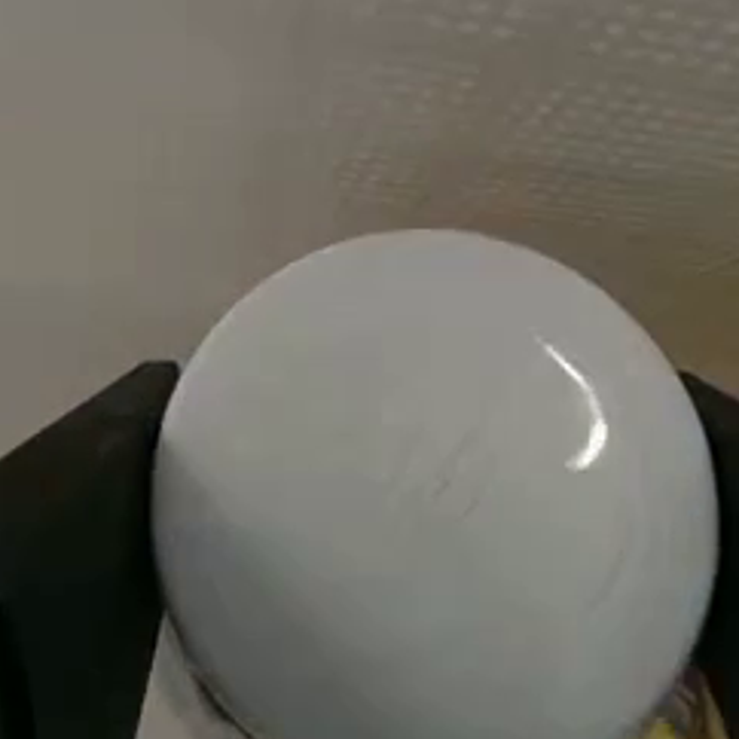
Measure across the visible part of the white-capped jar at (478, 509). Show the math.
Real size ≈ 4.9 cm
Edges: (151, 509), (716, 509)
Size in pixels = 716 - 151 = 565 px
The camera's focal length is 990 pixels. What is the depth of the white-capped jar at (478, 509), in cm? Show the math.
Depth = focal length · real size / size in pixels = 990 · 4.9 / 565 = 8.6 cm
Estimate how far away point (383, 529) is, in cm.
8.4
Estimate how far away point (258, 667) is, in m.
0.081
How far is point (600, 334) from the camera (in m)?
0.089
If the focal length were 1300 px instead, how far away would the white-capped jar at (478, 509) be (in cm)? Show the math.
Depth = focal length · real size / size in pixels = 1300 · 4.9 / 565 = 11.3 cm
